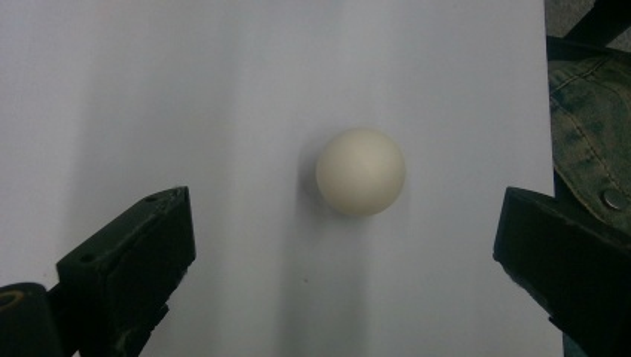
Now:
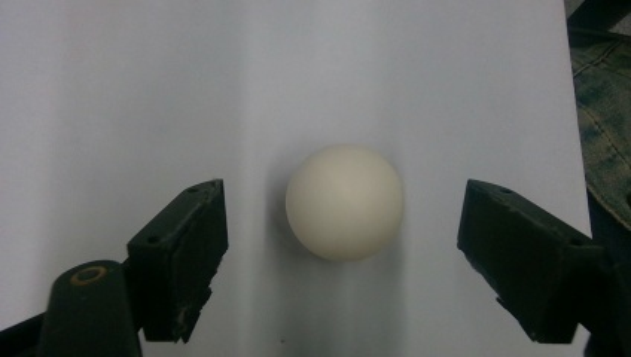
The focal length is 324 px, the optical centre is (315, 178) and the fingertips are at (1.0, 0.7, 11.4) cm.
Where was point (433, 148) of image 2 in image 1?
[436, 138]
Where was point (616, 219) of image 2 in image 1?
[589, 210]
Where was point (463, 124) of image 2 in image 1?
[461, 120]
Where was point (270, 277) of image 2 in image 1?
[298, 231]
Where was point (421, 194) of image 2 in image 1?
[424, 173]
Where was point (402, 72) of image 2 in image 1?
[411, 73]
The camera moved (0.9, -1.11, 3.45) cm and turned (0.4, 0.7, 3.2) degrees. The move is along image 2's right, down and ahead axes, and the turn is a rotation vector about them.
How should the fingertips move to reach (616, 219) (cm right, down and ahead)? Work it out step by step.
Match in image 1: (589, 210)
Lens distortion: small
With the camera's turn undone = (589, 210) rotated by (-0.4, -0.7, -3.2) degrees = (584, 197)
Disparity in x = 584 - 616 = -32 px
Pixels from centre = 584 - 315 = 269 px
Depth = (focal length * move right - pixels from centre * move ahead) / disparity = (324 * 0.9 - 269 * 3.45) / (-32) = (291.6 - 928.05) / (-32) = -636.45 / (-32) = 19.9 cm
Right of the camera ≈ 18.7 cm
Down from the camera ≈ 2.5 cm
Offset = (right, down, depth) - fingertips = (18.7, 2.5, 19.9) - (1.0, 0.7, 11.4) = (17.7, 1.8, 8.5) cm
Is that point where the fingertips would close? no
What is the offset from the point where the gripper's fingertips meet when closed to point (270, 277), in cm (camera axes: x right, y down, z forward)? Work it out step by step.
Match in image 1: (298, 231)
Lens distortion: small
With the camera's turn undone = (298, 231) rotated by (-0.4, -0.7, -3.2) degrees = (297, 234)
Disparity in y = 234 - 277 = -43 px
Pixels from centre = 234 - 178 = 56 px
Depth = (focal length * move down - pixels from centre * move ahead) / disparity = (324 * (-1.11) - 56 * 3.45) / (-43) = (-359.64 - 193.2) / (-43) = -552.84 / (-43) = 12.9 cm
Right of the camera = (x - centre x) * depth / focal length = (270 - 315) * 12.9 / 324 = -1.8 cm
Down from the camera = (y - centre y) * depth / focal length = (277 - 178) * 12.9 / 324 = 3.9 cm
Offset = (right, down, depth) - fingertips = (-1.8, 3.9, 12.9) - (1.0, 0.7, 11.4) = (-2.8, 3.2, 1.5) cm
Is that point where the fingertips would close? no
